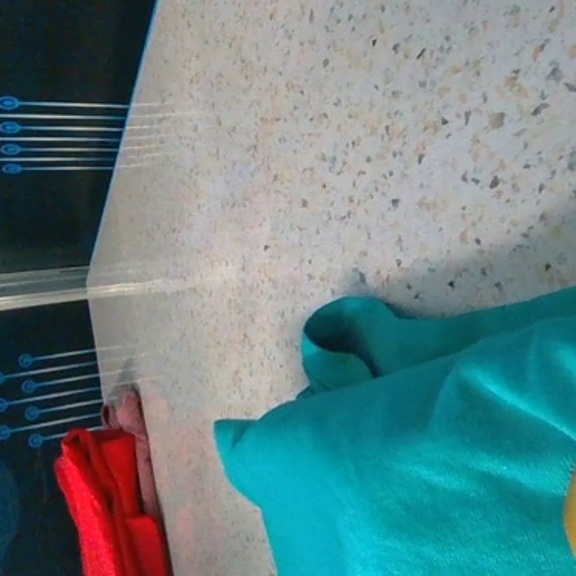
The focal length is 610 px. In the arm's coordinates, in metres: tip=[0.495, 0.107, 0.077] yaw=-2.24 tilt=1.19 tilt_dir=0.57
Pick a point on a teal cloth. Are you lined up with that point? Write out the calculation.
Teal cloth: pixel (406, 484)
Spot straight below the gripper: (480, 442)
Offset right in the image ≈ -0.019 m
Offset up in the image ≈ -0.016 m
Image right, in the arm's axes = (cos(yaw), sin(yaw)) = (cos(-2.24), sin(-2.24)) = (-0.620, -0.784)
Image up, in the arm's axes = (-sin(yaw), cos(yaw)) = (0.784, -0.620)
Move = offset right * image right + offset up * image up = -0.019 * (-0.620, -0.784) + (-0.016) * (0.784, -0.620) = (-0.001, 0.025) m
Target = tip + move = (0.495, 0.107) + (-0.001, 0.025) = (0.494, 0.132) m
Length of the move = sqrt((-0.001)^2 + 0.025^2) = 0.025 m
Lined up (within 0.02 m)? 0.025 >= 0.02, so no
